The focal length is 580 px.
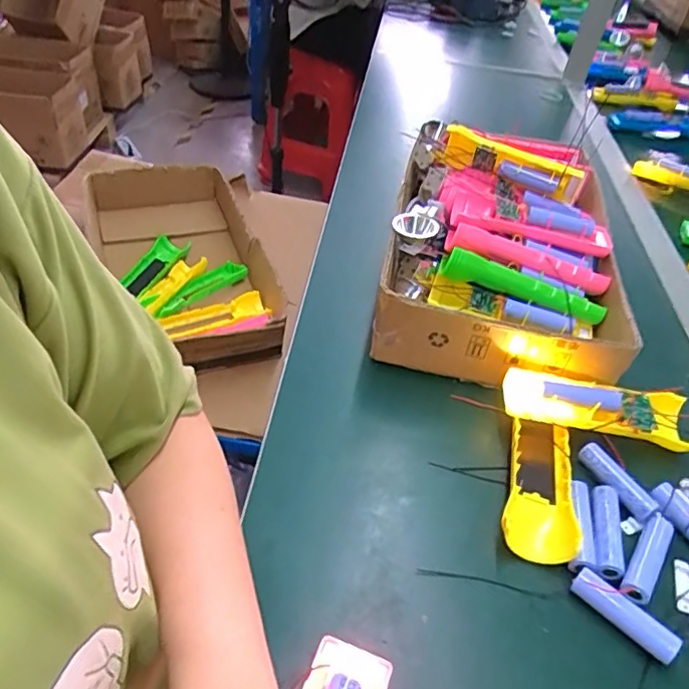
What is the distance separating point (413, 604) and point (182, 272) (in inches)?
25.24

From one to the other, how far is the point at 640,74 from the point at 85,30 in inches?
74.25

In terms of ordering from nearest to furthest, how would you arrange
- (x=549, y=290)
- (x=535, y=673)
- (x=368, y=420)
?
(x=535, y=673)
(x=368, y=420)
(x=549, y=290)

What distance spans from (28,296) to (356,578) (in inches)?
10.27

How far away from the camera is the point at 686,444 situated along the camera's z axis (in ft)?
1.484

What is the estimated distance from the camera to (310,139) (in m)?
2.189

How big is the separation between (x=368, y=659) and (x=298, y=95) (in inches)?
86.72

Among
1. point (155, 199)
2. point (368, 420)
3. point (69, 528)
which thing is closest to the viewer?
point (69, 528)

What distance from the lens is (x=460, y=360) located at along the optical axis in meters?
0.496

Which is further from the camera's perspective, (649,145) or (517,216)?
(649,145)

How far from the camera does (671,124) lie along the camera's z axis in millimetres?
1009

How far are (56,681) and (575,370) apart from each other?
0.413 meters

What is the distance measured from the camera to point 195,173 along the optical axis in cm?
99.9

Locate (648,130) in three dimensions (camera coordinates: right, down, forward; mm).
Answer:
(536, -378, 1014)

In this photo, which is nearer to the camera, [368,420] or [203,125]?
[368,420]

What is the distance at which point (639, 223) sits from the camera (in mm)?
758

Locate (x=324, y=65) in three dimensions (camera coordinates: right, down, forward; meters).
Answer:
(-0.067, -0.960, 1.981)

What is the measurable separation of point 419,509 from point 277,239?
0.744m

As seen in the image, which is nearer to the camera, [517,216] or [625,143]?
[517,216]

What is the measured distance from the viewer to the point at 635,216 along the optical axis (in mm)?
775

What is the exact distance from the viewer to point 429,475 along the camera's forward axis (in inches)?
17.43

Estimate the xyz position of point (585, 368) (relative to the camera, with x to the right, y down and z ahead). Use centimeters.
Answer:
(19.6, 1.9, 46.9)

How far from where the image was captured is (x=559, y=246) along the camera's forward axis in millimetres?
555
